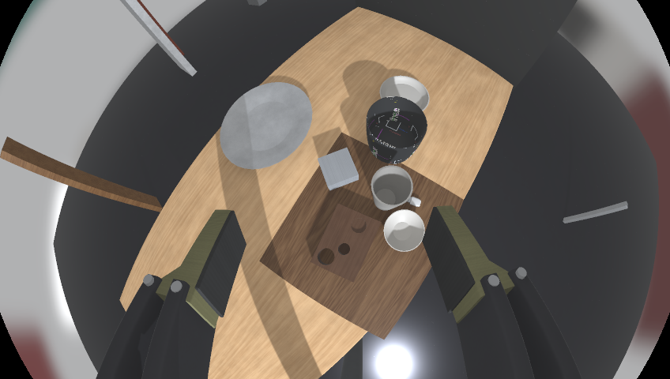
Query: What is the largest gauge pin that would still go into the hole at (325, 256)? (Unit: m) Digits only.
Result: 0.035
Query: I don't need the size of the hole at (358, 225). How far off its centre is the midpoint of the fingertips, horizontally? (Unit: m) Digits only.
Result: 0.032
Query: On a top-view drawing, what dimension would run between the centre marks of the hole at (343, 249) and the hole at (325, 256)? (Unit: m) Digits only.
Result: 0.040
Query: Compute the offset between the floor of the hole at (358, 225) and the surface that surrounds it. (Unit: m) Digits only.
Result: 0.005
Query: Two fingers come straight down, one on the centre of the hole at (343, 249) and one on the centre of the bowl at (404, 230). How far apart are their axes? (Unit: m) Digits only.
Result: 0.128
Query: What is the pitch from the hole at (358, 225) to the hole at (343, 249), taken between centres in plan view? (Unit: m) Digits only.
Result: 0.056
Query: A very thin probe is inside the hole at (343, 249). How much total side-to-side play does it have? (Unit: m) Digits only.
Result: 0.024
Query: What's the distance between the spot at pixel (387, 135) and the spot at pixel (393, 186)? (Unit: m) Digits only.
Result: 0.133
